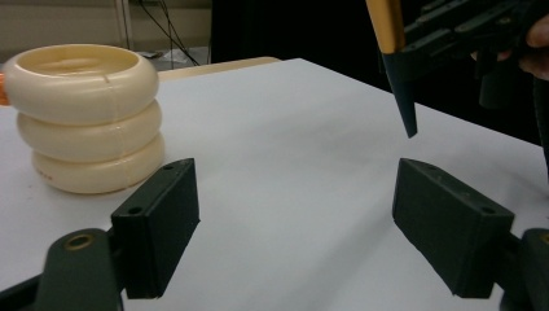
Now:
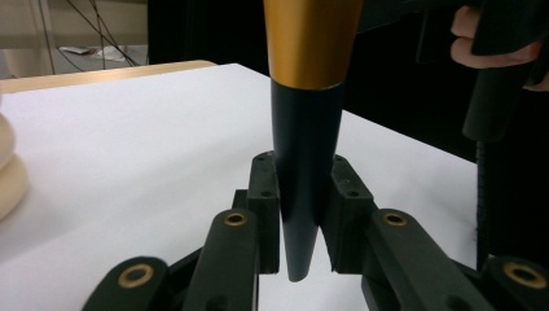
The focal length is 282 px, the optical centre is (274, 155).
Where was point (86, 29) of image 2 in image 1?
[159, 34]
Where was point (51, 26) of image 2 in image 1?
[131, 34]
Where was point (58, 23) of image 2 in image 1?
[137, 31]
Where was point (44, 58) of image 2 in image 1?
hidden
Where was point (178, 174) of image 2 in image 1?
[266, 150]
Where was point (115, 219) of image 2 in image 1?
[226, 180]
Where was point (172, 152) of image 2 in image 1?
[259, 133]
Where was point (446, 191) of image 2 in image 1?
[519, 175]
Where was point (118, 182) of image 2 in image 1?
[222, 154]
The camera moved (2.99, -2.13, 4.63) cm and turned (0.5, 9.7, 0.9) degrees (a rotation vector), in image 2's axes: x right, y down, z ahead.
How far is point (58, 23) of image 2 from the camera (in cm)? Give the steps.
In image 1: (137, 31)
Lens distortion: small
Corrected for the turn = (137, 31) rotated by (-0.5, -9.7, -0.9) degrees = (71, 24)
Shift in x = 71 - 58 = 13 px
Pixels from centre = 71 - 274 = -203 px
Depth = (focal length * move right - pixels from centre * move ahead) / shift = (282 * 2.99 - (-203) * 4.63) / 13 = (843.18 - (-939.89)) / 13 = 1783.07 / 13 = 137.2 cm
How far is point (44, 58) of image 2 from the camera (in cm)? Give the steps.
In image 1: hidden, so can't triangulate
Depth ~ 140.7 cm
